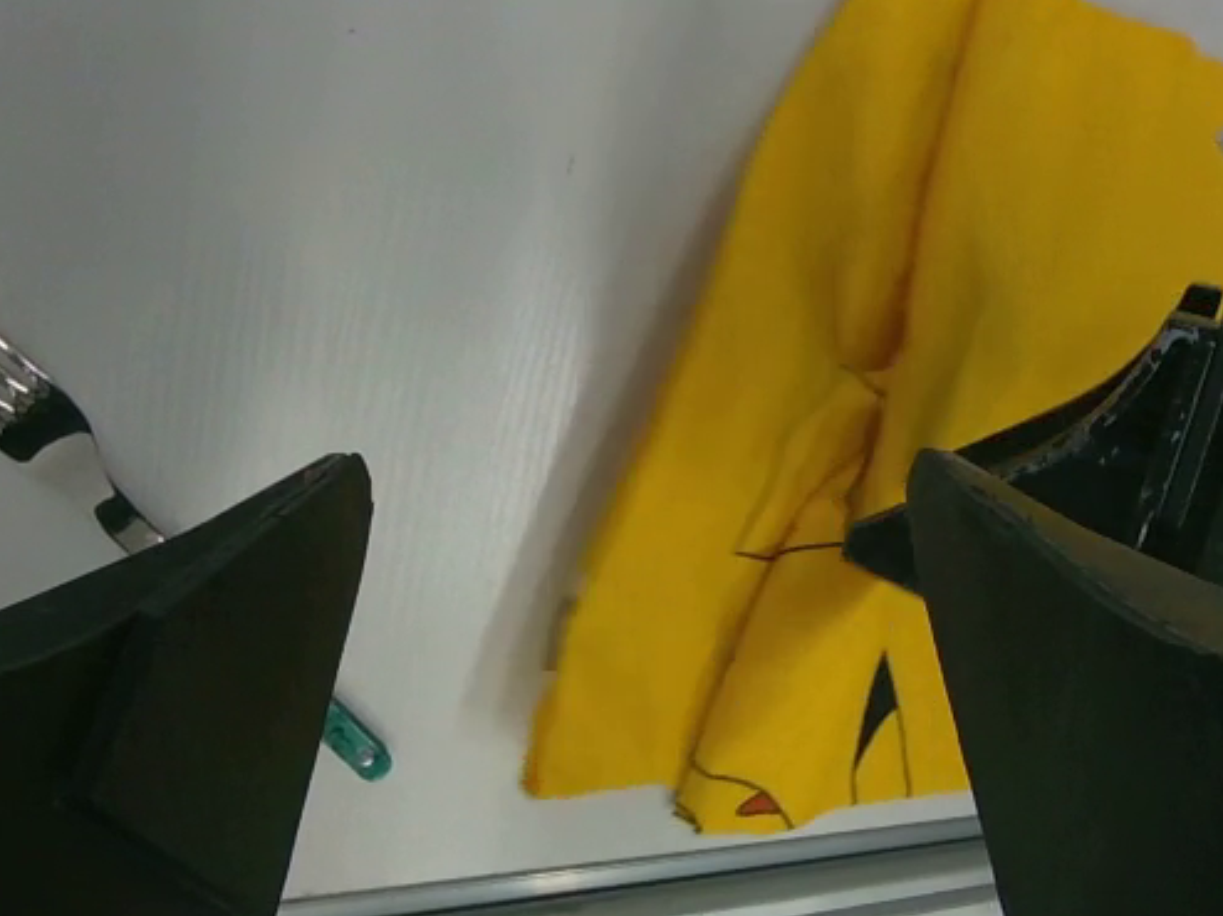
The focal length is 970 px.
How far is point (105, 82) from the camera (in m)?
0.281
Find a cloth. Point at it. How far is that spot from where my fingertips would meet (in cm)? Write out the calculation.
Where the fingertips would meet: at (635, 470), depth ≈ 14.9 cm
Cloth: at (989, 194), depth ≈ 42.5 cm
Forward = object depth - fingertip depth = 42.5 - 14.9 = 27.6 cm
Right of the fingertips ≈ 15.8 cm
Down from the fingertips ≈ -8.6 cm
Total distance = sqrt(forward^2 + right^2 + down^2) = sqrt(27.6^2 + 15.8^2 + (-8.6)^2) = 32.9 cm
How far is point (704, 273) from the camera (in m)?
0.374
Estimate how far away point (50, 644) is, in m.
0.075
